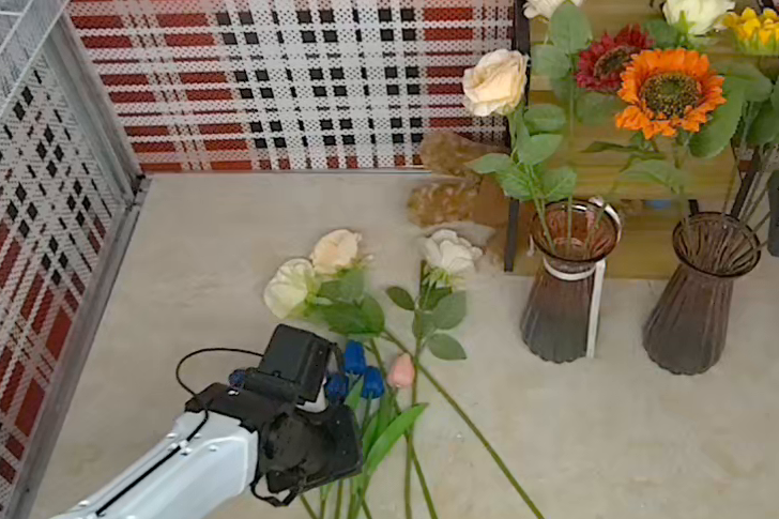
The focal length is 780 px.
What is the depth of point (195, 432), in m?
0.589
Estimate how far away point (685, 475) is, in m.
0.929
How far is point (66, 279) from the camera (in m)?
1.118
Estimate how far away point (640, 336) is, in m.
1.046
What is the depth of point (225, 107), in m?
1.195
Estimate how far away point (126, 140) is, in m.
1.239
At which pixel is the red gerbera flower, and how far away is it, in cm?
(599, 60), 79.2 cm
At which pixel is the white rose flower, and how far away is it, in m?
(697, 3), 0.801 m
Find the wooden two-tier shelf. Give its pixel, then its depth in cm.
(632, 109), 70.6 cm
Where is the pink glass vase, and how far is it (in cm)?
(571, 239), 93.5 cm
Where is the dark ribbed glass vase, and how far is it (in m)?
(686, 331), 0.957 m
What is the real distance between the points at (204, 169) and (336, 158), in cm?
21.8
